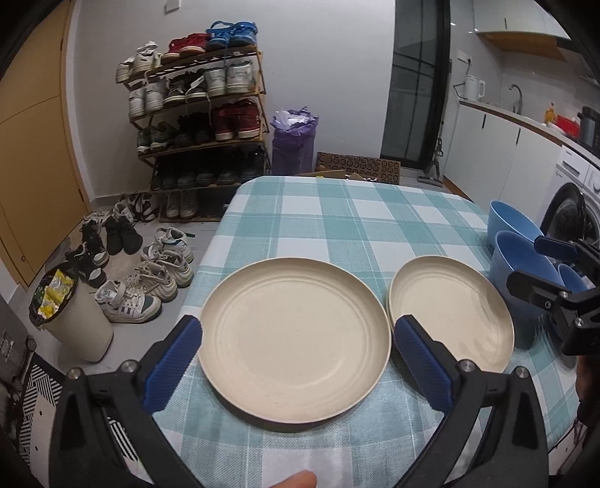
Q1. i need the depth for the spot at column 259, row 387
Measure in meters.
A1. Around 0.183 m.

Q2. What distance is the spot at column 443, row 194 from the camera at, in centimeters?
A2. The camera is 56.6 cm from the spot at column 443, row 194.

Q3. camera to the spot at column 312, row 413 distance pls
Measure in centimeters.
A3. 16.3 cm or so.

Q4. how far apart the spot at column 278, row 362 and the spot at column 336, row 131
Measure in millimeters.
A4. About 1183 mm.

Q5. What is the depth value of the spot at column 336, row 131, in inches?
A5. Around 43.5 in.

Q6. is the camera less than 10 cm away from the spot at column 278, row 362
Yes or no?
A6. no

